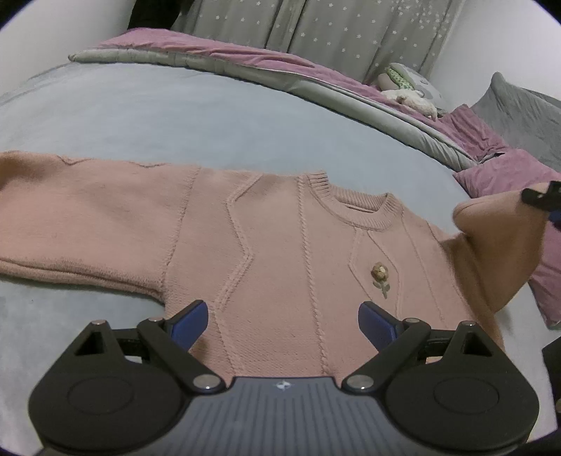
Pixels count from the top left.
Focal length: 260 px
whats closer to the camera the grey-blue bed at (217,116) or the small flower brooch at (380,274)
The small flower brooch

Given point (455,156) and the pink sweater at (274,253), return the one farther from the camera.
Point (455,156)

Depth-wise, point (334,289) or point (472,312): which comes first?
Point (334,289)

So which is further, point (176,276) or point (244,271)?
Point (244,271)

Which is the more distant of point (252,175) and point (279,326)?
Point (252,175)

